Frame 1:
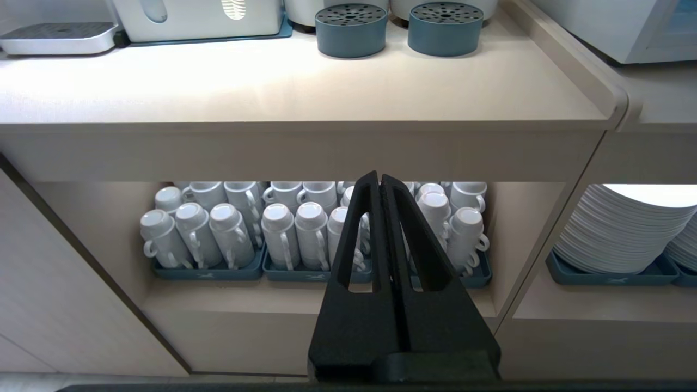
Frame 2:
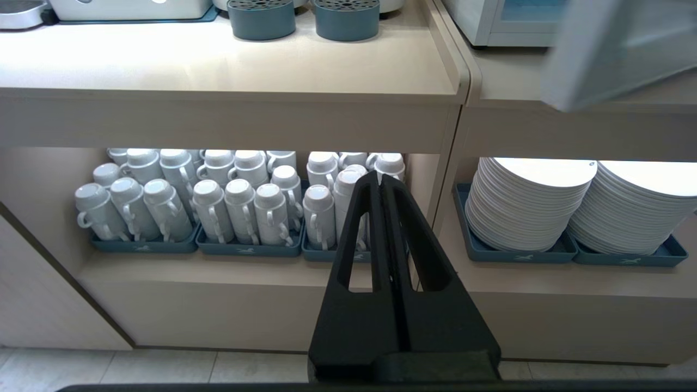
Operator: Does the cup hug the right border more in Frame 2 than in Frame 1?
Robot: No.
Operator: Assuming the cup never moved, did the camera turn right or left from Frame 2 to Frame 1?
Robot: Left.
